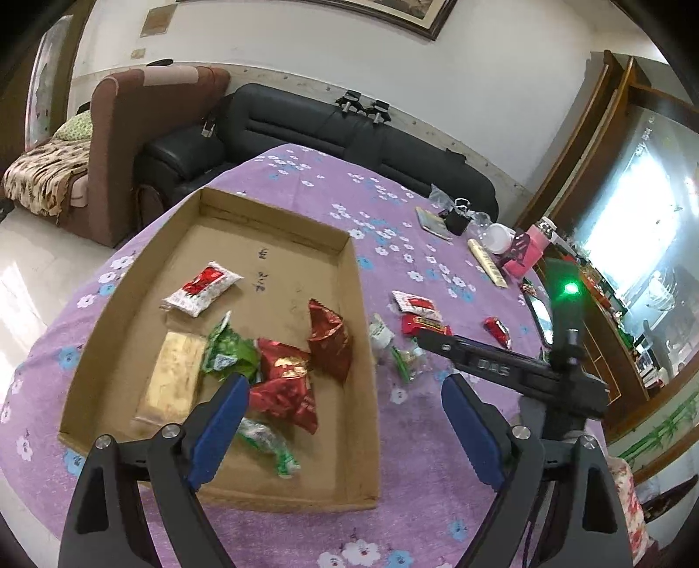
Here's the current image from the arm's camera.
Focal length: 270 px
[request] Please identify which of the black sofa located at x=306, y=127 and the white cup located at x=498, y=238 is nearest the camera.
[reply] The white cup
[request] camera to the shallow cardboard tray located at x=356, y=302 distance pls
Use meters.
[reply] 0.264m
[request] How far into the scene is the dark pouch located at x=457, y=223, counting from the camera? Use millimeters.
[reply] 614mm
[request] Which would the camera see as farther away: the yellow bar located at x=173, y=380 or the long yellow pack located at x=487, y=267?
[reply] The long yellow pack
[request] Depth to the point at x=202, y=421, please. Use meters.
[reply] 0.073m
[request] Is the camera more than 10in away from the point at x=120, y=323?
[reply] Nope
